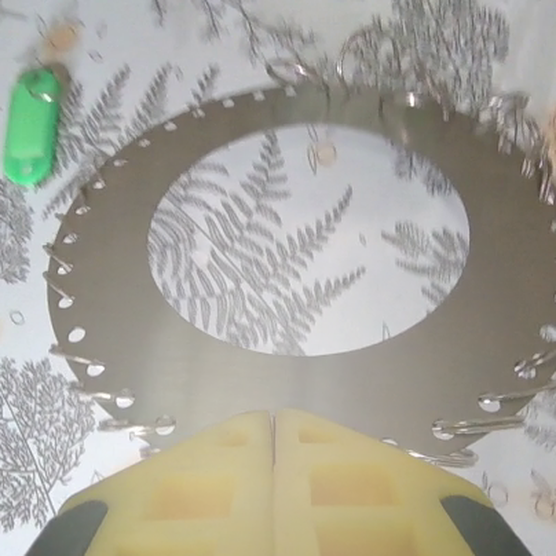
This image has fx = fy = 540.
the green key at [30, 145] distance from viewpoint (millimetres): 211
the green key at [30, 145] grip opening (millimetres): 22
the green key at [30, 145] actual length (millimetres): 50
